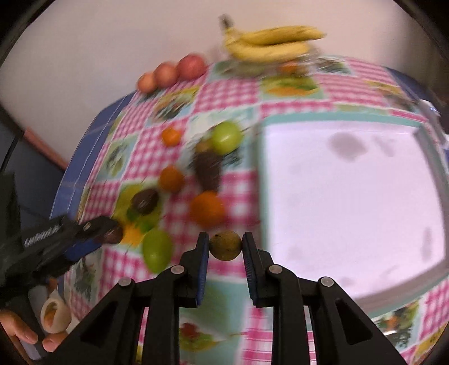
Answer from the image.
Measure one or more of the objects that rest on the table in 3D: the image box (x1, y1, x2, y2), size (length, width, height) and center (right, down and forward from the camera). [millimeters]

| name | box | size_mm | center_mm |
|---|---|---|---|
| orange fruit | [190, 191, 226, 229] | [35, 32, 30] | [-15, 33, 180] |
| green apple | [210, 120, 243, 156] | [42, 31, 32] | [4, -54, 218] |
| orange fruit | [159, 165, 185, 193] | [31, 27, 27] | [-66, -1, 217] |

